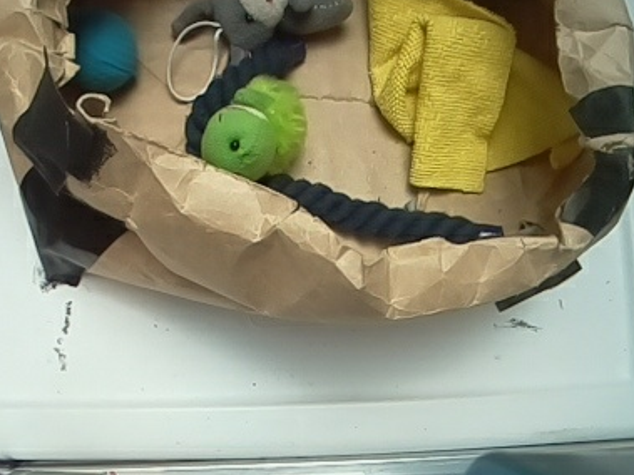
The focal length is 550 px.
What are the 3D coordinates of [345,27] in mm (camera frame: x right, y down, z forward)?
(16, -116, 325)

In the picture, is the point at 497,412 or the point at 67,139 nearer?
the point at 67,139

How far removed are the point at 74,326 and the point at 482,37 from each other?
0.813 feet

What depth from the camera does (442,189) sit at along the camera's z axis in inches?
12.26

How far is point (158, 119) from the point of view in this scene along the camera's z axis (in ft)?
0.97

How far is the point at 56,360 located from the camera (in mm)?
261

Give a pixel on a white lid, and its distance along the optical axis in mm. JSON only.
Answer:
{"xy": [305, 377], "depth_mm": 277}

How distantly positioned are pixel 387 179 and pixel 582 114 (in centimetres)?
10.9

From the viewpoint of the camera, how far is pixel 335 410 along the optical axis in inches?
10.81

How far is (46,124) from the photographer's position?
18.4 centimetres

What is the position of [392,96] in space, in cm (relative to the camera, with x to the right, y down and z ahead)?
(3.9, -7.3, 30.4)

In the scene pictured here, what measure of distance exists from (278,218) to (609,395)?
21.9 cm

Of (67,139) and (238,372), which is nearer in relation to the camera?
(67,139)

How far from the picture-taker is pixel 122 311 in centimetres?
27.0

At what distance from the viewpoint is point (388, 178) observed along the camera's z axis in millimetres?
312

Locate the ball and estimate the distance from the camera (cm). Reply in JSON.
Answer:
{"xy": [109, 49], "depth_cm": 27.1}

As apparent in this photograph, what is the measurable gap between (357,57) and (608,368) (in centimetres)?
21.4

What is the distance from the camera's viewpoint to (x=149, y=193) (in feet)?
0.61
